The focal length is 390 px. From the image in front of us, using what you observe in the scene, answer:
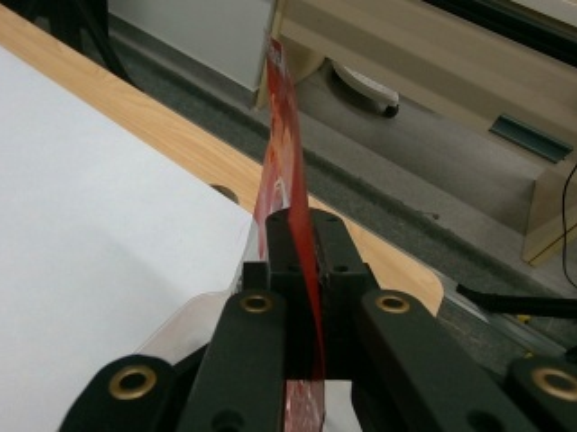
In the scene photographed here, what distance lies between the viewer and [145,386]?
0.055m

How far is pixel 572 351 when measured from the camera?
3.641ft

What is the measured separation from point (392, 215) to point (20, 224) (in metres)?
1.225

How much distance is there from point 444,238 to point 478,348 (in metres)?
0.392

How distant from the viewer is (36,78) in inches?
17.54

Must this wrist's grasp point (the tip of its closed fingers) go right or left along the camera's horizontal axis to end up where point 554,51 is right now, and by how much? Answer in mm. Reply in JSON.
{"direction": "right", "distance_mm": 501}

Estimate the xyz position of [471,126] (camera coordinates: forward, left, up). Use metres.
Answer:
(1.255, -0.570, 0.279)

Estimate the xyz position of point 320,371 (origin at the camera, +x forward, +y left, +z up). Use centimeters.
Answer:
(7.5, -0.6, -3.0)

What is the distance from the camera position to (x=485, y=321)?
1178 mm

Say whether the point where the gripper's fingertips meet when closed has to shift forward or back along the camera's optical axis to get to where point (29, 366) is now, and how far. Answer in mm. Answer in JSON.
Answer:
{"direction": "forward", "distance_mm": 135}

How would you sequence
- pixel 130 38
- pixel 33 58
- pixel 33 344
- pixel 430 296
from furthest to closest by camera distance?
pixel 130 38 > pixel 33 58 > pixel 430 296 > pixel 33 344

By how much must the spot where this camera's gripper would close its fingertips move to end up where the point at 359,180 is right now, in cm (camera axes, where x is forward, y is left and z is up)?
(135.7, -25.9, 13.7)

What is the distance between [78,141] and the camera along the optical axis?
39.4 cm

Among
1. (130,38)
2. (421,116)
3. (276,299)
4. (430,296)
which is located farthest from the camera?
(421,116)

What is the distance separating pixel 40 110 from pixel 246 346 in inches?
18.09

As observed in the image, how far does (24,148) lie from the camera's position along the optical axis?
369 millimetres

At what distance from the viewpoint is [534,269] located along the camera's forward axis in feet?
4.543

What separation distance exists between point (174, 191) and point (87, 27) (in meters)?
1.356

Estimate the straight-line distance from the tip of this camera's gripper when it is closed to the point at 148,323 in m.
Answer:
0.220

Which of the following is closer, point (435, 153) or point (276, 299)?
point (276, 299)

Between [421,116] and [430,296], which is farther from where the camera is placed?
[421,116]

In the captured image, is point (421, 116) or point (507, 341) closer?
point (507, 341)

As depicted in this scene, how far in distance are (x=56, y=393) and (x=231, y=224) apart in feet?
0.634

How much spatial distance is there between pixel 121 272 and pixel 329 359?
0.273 meters

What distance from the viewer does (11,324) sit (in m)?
0.261

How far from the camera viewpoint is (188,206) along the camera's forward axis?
1.225ft

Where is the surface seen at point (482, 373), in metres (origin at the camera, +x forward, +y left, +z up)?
(0.055, -0.026, -0.022)
